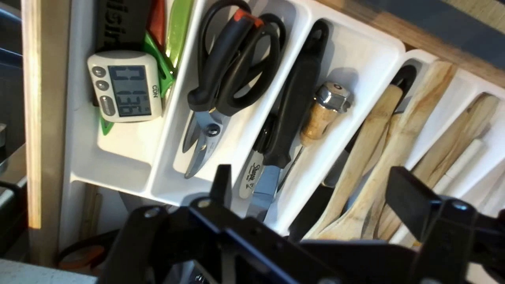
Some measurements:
Taking depth into account, what's the distance between the white timer @ (126, 86) and the black-handled knife @ (294, 94)? Use centimetres. Reply in plain English.
About 17.4 centimeters.
The white timer: how wide? Use centimetres. Reply in plain English.
Best guess: 6.3 centimeters.
